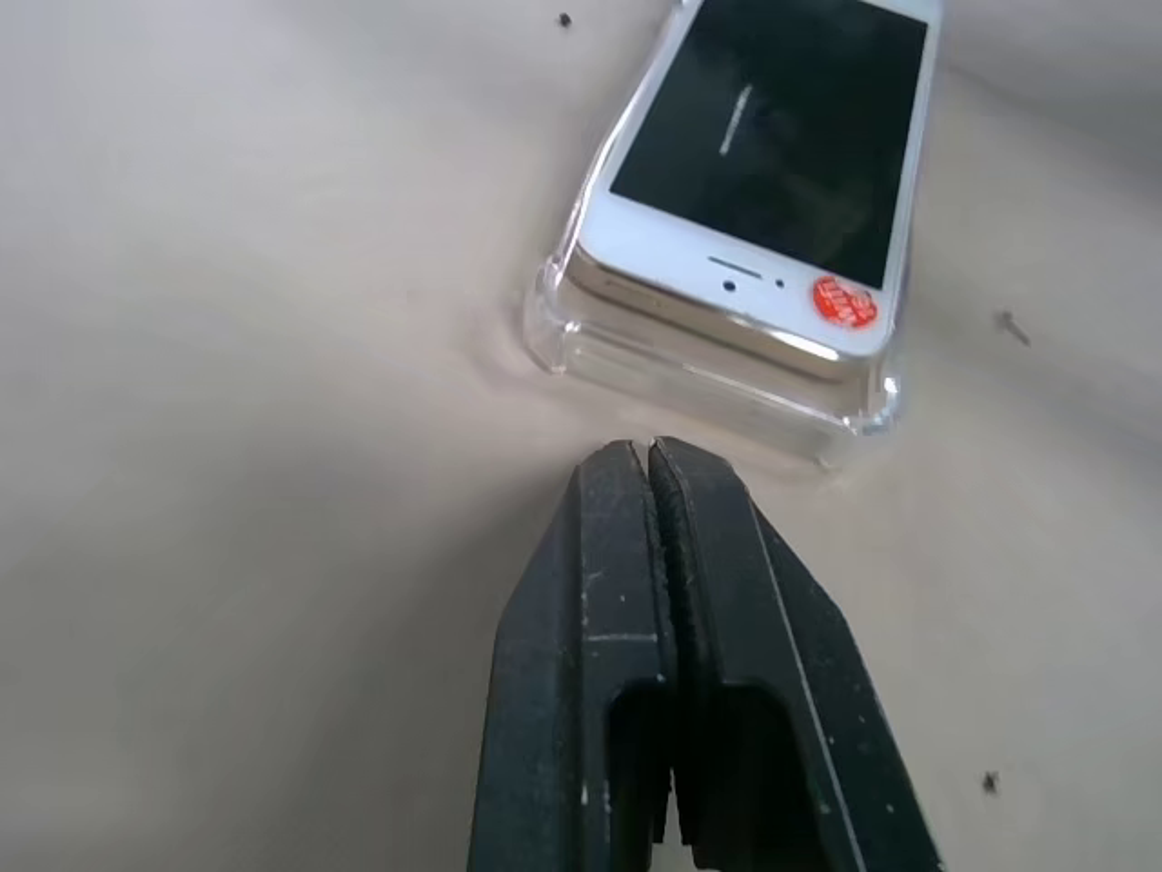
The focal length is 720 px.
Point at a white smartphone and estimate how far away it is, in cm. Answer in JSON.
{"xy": [748, 217], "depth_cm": 12.0}
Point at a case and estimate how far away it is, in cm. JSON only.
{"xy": [600, 340], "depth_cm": 11.0}
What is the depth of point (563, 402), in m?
0.114
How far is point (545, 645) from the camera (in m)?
0.064
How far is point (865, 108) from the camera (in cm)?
13.9
